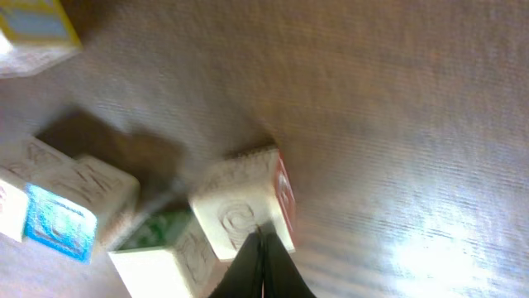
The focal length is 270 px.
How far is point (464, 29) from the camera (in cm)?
9.0
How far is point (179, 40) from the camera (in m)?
0.11
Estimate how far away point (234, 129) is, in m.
0.12
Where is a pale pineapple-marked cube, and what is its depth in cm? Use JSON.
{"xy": [78, 194], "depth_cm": 11.1}
